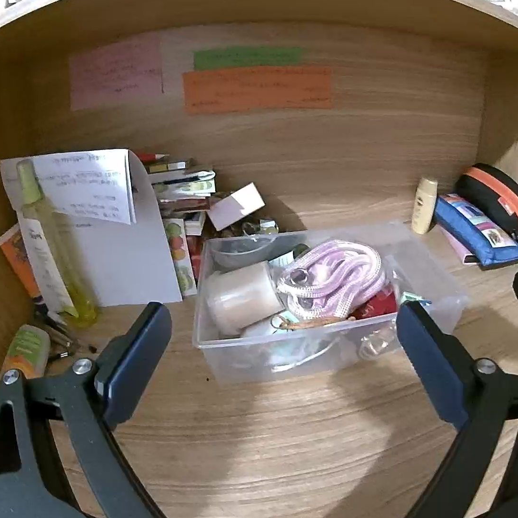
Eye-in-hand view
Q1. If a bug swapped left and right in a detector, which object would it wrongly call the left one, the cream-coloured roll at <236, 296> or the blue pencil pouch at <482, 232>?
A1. the blue pencil pouch

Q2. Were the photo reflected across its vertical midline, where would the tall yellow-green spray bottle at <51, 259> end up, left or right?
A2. right

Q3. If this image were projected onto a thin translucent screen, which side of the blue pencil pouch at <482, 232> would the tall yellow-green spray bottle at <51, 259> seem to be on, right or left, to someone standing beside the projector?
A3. left

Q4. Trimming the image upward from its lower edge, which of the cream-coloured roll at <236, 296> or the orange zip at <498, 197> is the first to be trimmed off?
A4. the cream-coloured roll

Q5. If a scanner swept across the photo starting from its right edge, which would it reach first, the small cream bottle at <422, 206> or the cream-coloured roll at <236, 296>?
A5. the small cream bottle

